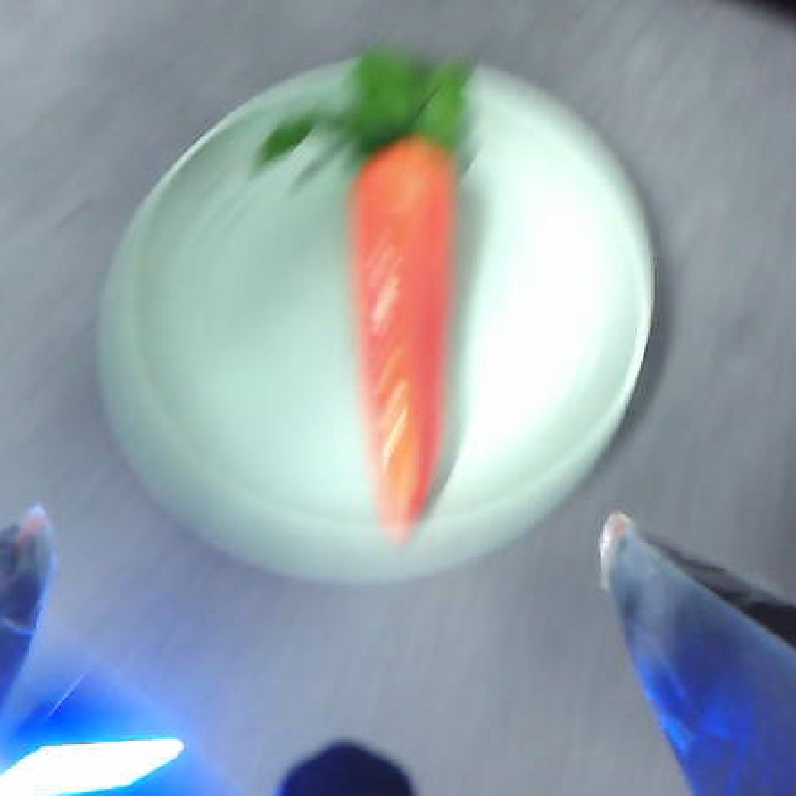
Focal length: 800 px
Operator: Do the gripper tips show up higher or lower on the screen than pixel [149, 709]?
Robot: Higher
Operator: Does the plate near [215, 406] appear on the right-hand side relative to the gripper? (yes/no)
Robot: No
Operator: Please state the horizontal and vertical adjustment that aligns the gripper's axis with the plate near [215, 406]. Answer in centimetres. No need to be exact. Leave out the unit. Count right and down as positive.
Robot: -5, 5
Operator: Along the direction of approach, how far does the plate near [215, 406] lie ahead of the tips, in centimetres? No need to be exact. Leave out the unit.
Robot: 18
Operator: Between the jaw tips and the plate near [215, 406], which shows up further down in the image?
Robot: The jaw tips
